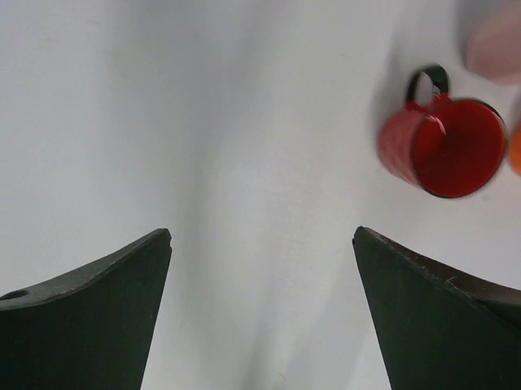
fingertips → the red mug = 286 mm
